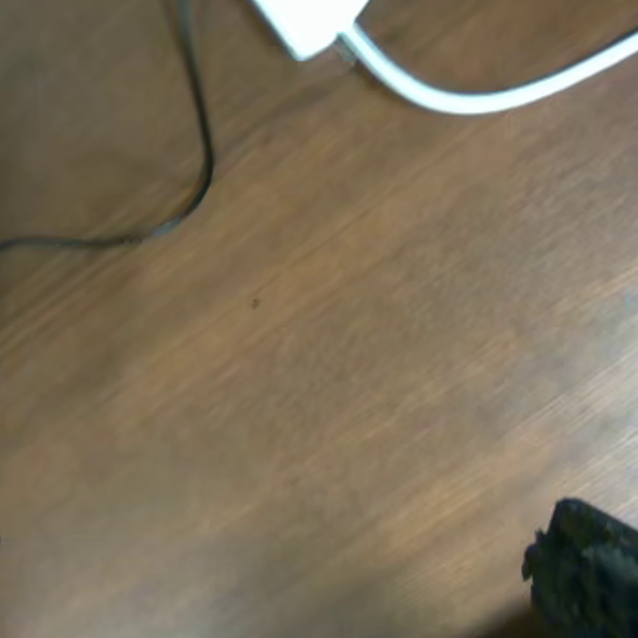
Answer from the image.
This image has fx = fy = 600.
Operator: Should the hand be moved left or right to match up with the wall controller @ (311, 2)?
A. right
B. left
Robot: A
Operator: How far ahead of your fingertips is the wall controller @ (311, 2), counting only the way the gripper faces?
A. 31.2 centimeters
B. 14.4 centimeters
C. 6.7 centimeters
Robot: A
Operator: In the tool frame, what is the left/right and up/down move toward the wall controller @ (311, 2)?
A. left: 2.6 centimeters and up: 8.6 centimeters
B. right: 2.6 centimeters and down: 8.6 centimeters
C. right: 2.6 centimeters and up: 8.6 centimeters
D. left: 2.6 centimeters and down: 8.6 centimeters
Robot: C
